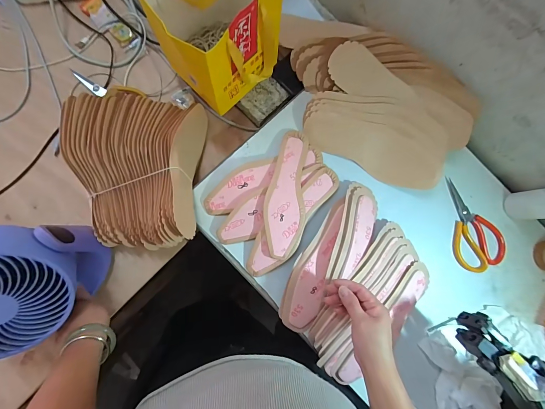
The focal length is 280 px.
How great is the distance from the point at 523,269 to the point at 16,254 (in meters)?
0.886

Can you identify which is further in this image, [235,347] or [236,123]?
[236,123]

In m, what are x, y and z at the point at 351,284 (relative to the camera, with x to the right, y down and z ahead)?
(0.125, 0.127, 0.442)

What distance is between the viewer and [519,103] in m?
0.466

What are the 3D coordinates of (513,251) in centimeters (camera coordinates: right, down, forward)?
(49.8, 9.8, 57.6)

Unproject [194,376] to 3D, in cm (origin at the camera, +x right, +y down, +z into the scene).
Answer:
(-10.6, 23.3, 37.7)

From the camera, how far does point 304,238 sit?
1.729 feet

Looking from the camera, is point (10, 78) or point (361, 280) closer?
point (361, 280)

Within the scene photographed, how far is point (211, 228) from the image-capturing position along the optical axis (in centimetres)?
53.2

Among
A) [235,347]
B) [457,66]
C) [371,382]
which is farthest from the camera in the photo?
[457,66]

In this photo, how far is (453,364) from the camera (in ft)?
1.699

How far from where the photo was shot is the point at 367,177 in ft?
1.853

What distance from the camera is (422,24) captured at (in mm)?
493

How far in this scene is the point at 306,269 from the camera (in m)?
0.497

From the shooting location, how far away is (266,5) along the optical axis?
16.35 inches

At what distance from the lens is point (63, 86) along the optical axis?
58.2 centimetres

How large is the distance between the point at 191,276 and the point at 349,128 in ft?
3.121

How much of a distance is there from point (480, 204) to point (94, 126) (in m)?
0.786

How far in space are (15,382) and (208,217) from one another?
470mm

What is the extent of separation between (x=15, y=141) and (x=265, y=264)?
0.570m

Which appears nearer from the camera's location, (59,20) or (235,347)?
(235,347)

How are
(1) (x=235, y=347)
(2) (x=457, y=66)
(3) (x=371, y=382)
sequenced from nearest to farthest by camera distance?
(3) (x=371, y=382)
(1) (x=235, y=347)
(2) (x=457, y=66)

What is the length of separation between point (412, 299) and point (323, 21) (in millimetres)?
608
